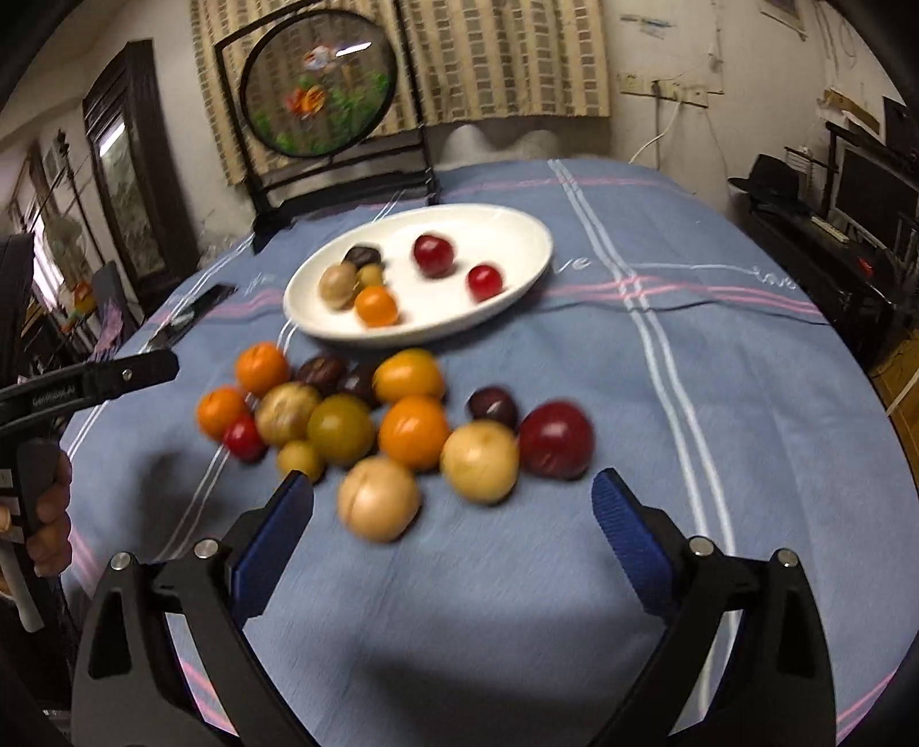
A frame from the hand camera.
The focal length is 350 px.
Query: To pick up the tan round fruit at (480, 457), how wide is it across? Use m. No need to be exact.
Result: 0.04m
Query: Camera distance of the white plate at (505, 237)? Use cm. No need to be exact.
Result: 35cm
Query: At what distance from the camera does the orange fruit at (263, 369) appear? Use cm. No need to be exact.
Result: 23cm
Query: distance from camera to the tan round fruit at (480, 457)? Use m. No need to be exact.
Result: 0.15m
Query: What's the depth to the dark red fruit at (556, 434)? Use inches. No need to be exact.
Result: 6in
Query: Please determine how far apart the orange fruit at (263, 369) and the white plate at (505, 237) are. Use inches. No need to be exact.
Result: 10in
